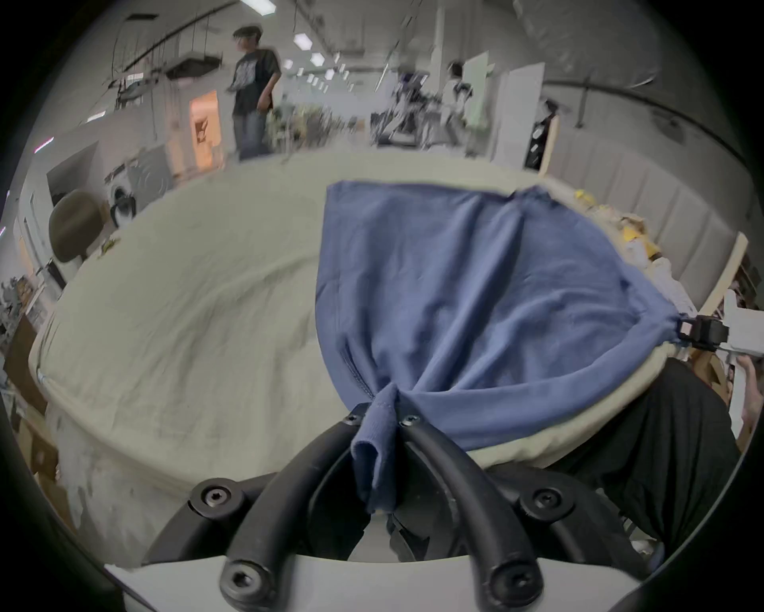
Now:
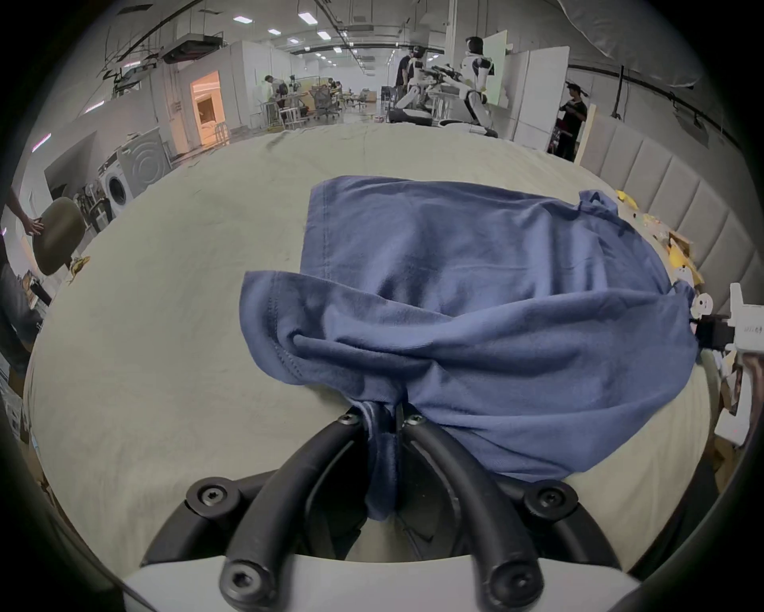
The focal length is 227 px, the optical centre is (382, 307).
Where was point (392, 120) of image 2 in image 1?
[380, 144]
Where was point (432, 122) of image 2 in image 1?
[418, 145]
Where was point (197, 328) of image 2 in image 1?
[266, 237]
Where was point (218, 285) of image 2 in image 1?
[277, 223]
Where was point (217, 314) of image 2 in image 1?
[280, 231]
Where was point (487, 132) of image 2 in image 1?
[467, 153]
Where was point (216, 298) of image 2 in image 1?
[277, 227]
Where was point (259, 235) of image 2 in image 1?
[298, 205]
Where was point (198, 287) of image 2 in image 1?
[262, 225]
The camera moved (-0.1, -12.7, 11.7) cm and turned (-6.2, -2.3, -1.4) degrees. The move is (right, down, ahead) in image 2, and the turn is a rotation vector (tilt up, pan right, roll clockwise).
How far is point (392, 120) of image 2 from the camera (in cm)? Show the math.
In image 1: (380, 144)
Lens distortion: too large to triangulate
Depth: about 280.4 cm
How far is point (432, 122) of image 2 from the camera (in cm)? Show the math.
In image 1: (418, 145)
Lens distortion: too large to triangulate
Depth: about 278.0 cm
